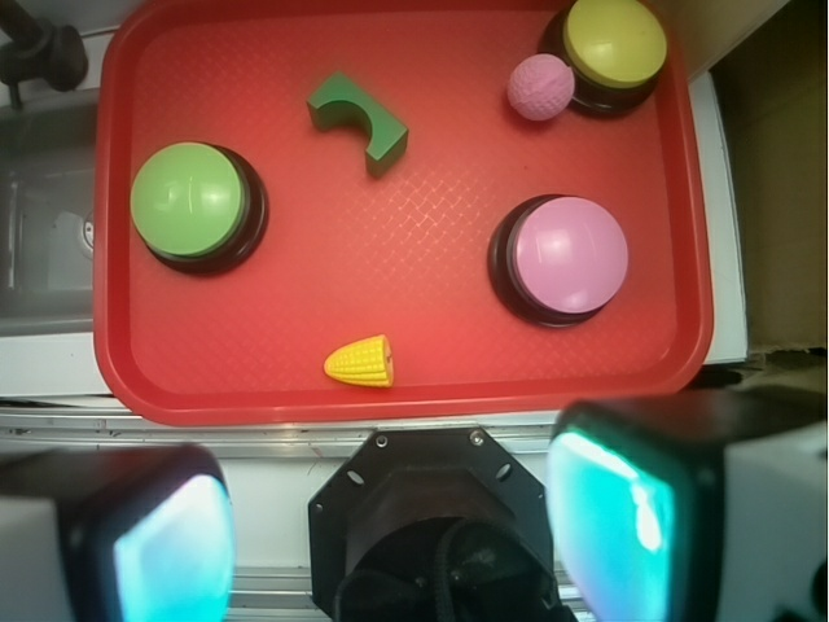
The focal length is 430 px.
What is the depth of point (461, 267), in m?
0.300
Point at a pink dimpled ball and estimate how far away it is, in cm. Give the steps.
Position in the image: (540, 87)
Endpoints: (518, 113), (562, 61)
Apparent size = sqrt((562 - 518)**2 + (113 - 61)**2) = 68 px
True size ~ 4.4 cm
Depth = focal length * true size / apparent size = 430 * 4.4 / 68 = 27.8 cm
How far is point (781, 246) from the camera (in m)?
0.281
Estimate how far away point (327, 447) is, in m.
0.298
